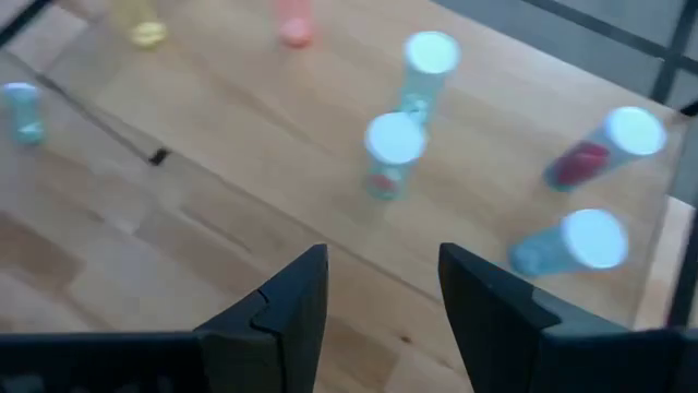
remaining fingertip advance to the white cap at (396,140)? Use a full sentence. Depth-wise, along the approach, the white cap at (396,140) lies in front of the fingers by 66 mm.
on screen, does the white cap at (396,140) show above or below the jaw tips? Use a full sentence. In the picture, the white cap at (396,140) is above the jaw tips.
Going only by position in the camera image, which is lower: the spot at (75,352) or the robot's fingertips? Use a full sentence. In the camera image, the spot at (75,352) appears lower than the robot's fingertips.
